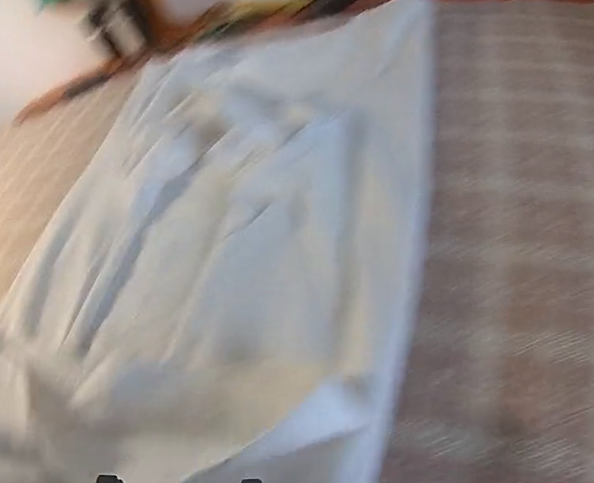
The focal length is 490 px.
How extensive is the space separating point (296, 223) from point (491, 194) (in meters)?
0.087

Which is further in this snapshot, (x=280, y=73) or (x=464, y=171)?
(x=280, y=73)

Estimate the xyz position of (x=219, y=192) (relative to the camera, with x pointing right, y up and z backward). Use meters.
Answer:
(-0.038, 0.025, -0.248)

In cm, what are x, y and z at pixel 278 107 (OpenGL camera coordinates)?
(-0.7, 7.9, -28.3)

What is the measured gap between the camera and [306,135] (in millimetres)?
252

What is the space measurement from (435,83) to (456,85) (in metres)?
0.012

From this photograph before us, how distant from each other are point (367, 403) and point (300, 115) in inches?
6.81

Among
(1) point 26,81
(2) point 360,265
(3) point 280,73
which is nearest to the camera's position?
(2) point 360,265

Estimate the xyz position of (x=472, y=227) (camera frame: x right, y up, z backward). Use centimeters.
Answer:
(7.2, 0.8, -19.3)

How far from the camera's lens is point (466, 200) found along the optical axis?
0.202 m

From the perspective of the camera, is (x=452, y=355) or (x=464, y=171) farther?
(x=464, y=171)

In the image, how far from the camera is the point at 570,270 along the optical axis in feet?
0.553

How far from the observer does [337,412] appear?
136 mm

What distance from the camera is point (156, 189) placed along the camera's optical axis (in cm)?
26.8

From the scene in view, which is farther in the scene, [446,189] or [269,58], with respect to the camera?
[269,58]

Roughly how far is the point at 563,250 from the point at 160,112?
264 millimetres

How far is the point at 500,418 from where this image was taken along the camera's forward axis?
141 millimetres

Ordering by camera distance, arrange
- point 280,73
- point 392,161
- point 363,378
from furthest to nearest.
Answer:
point 280,73
point 392,161
point 363,378

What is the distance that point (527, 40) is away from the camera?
0.270 metres

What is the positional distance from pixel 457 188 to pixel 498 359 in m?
0.080

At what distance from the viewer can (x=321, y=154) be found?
0.239 metres

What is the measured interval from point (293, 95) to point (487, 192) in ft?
0.439

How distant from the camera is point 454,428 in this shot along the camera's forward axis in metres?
0.143
